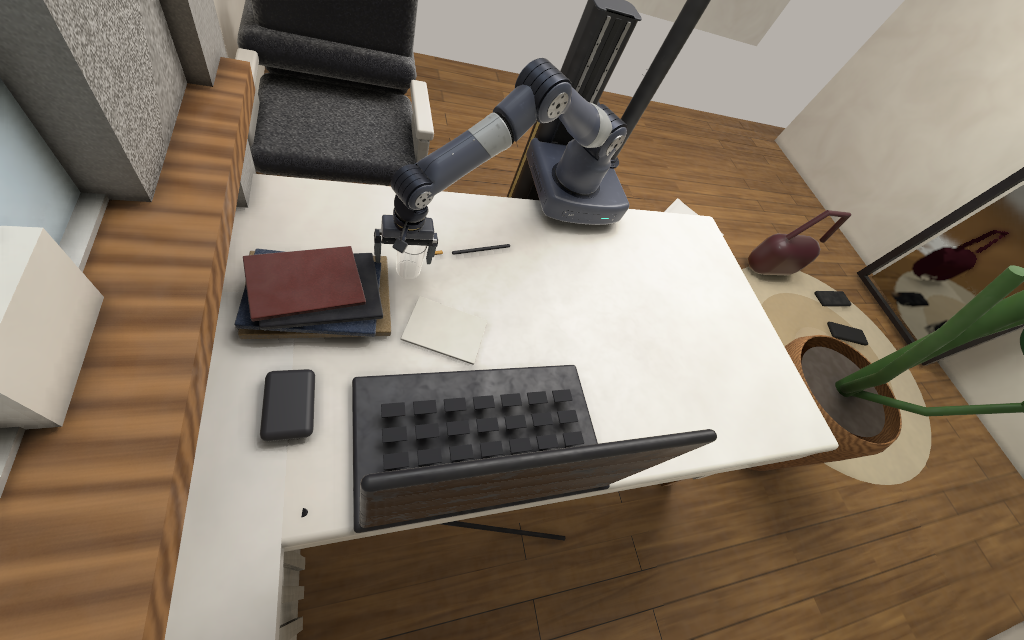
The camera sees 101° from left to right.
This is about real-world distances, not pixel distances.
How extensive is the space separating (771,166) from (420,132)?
136.75 inches

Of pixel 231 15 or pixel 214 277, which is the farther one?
pixel 231 15

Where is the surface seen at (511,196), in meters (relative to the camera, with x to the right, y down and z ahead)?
(-0.002, -0.477, 1.635)

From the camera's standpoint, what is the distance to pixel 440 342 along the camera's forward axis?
0.995 meters

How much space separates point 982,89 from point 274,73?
403.7 cm

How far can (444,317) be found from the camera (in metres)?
1.034

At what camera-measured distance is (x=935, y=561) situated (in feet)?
6.631

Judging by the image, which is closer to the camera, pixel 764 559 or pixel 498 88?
pixel 764 559

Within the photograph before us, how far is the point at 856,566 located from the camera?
187.9 centimetres

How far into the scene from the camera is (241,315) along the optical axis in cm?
85.7

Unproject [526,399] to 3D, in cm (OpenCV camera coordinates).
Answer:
(3.3, 18.3, 97.4)

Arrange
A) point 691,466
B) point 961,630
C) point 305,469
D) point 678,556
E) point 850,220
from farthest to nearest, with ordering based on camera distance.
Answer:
point 850,220
point 961,630
point 678,556
point 691,466
point 305,469

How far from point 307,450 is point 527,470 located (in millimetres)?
488

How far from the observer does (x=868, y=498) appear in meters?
2.098

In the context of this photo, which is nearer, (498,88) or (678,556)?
(678,556)

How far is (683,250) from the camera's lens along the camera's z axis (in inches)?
57.83

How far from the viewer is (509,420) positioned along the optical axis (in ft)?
2.976

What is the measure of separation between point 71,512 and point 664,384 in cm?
111.4

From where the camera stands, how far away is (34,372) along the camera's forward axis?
42.4 centimetres

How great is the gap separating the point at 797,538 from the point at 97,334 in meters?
2.413

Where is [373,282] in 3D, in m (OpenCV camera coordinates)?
(-0.318, -0.086, 0.971)

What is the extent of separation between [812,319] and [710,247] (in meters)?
1.715

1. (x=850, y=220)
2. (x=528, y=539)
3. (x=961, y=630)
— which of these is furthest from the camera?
(x=850, y=220)
